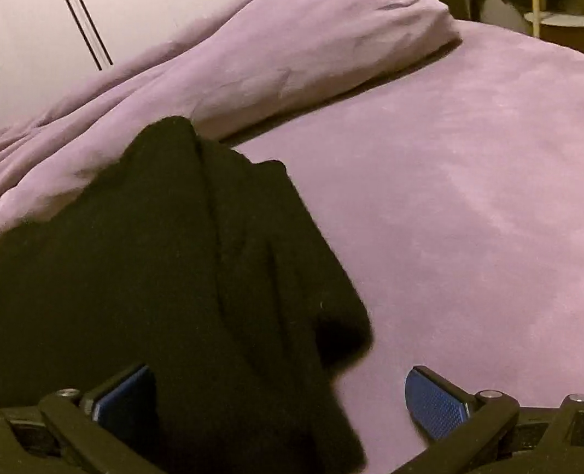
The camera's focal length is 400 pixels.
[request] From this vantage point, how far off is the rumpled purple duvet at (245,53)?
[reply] 44.7cm
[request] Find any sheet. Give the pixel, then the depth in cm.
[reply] (519,233), 19.1cm
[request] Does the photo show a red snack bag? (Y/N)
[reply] N
